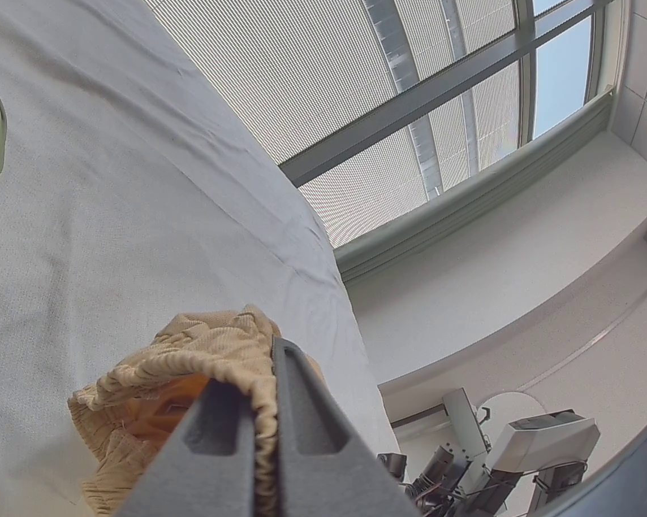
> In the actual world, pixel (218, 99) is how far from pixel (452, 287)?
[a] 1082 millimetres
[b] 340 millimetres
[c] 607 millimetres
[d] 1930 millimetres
[d] 1930 millimetres
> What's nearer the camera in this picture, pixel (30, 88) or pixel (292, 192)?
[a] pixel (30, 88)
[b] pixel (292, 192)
[a] pixel (30, 88)
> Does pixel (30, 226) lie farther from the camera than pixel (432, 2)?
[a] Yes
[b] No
[b] No
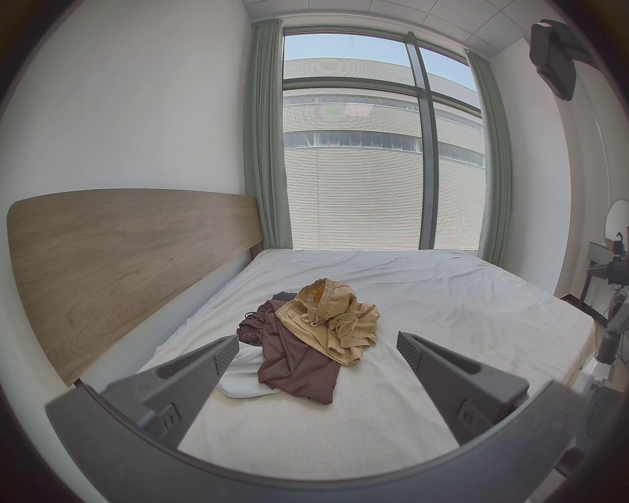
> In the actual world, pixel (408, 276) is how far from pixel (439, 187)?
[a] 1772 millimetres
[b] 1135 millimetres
[b] 1135 millimetres
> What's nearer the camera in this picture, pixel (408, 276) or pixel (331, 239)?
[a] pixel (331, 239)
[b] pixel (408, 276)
[b] pixel (408, 276)
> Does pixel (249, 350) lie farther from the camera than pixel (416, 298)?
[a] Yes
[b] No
[b] No
